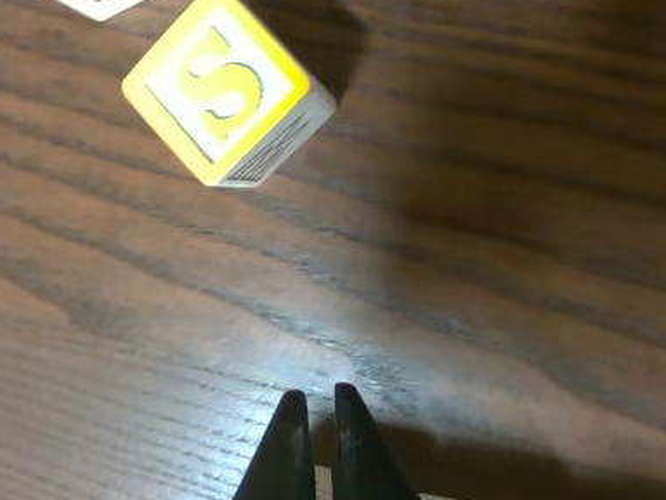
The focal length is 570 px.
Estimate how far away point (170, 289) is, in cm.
15.0
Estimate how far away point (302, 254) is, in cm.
14.2
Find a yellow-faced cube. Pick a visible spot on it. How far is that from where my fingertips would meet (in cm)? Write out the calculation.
Where the fingertips would meet: at (302, 437), depth ≈ 9.5 cm
Yellow-faced cube: at (222, 91), depth ≈ 11.2 cm
Forward = object depth − fingertip depth = 11.2 − 9.5 = 1.7 cm
Right of the fingertips ≈ -1.6 cm
Down from the fingertips ≈ -6.3 cm
Total distance = √(forward² + right² + down²) = √(1.7² + (-1.6)² + (-6.3)²) = 6.7 cm
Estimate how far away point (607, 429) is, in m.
0.128
